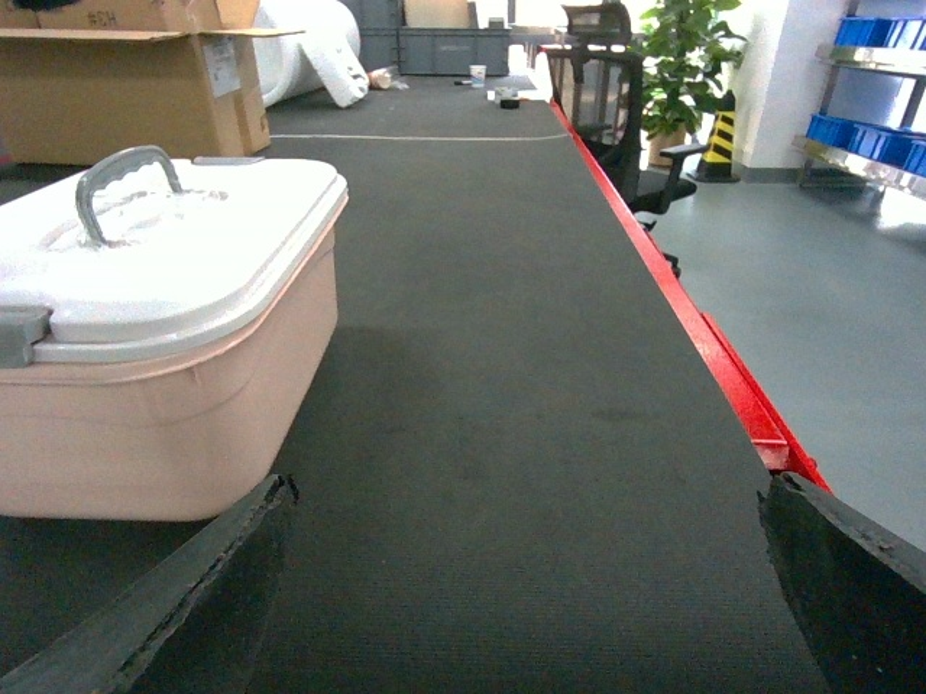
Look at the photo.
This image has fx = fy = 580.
- Along the gripper's pointing direction, how far is the fingertip plane from the handle at 110,169?
- Approximately 0.298m
- Estimate the left/right move needed to align the gripper with the handle at 110,169.
- Left by 0.244m
- how much further does the gripper need to advance to be level with the white lid at 204,259
- Approximately 0.235m
- Distance between end-effector fingertips and the red strip at 776,444?
- Approximately 0.432m
